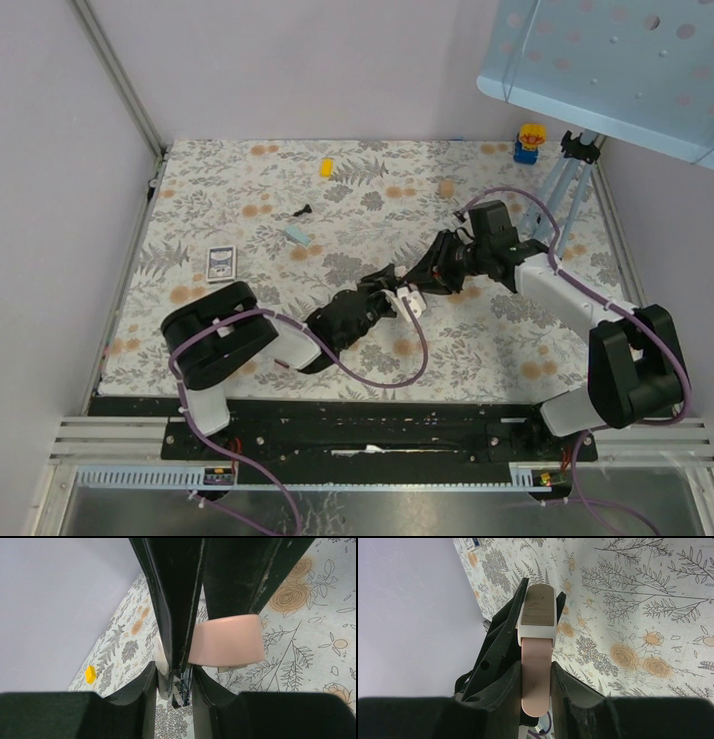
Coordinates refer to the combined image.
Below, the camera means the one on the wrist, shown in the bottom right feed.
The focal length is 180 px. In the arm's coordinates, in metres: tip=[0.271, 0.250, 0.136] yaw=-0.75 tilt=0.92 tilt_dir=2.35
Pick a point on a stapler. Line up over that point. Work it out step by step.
Stapler: at (538, 609)
Where the gripper would land: (629, 603)
Gap right in the picture ≈ -0.020 m
Gap up in the picture ≈ 0.033 m (measured in the arm's xy plane; from this camera angle, the point appears below the landing spot)
Picture right, in the arm's axes = (cos(yaw), sin(yaw)) = (cos(-0.75), sin(-0.75)) = (0.732, -0.682)
Picture up, in the arm's axes = (-sin(yaw), cos(yaw)) = (0.682, 0.732)
Move = gap right · picture right + gap up · picture up = -0.020 · (0.732, -0.682) + 0.033 · (0.682, 0.732) = (0.008, 0.038) m
Target = tip + move = (0.271, 0.250) + (0.008, 0.038) = (0.279, 0.288) m
Distance to move = √(0.008² + 0.038²) = 0.039 m
Lined up before moving (within 0.02 m)? 0.039 ≥ 0.02, so no
